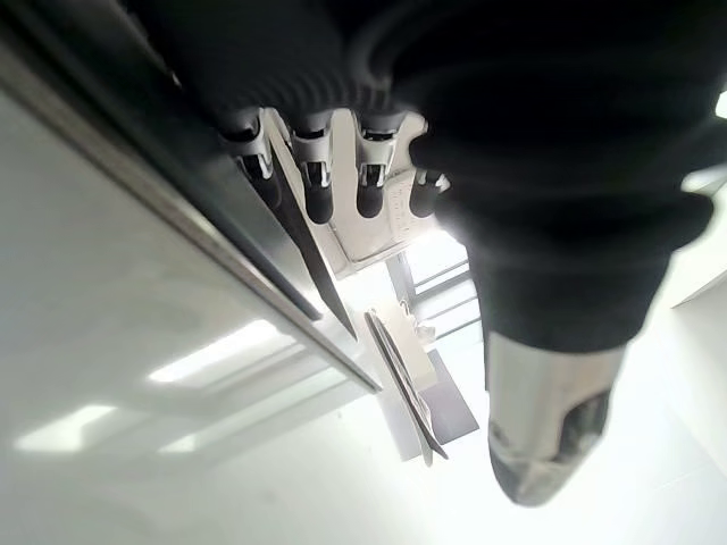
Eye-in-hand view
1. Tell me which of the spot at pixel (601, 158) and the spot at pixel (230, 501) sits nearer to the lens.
spot at pixel (601, 158)
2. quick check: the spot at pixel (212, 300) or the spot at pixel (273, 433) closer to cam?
spot at pixel (212, 300)
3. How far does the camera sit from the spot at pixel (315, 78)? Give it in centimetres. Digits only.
6.6
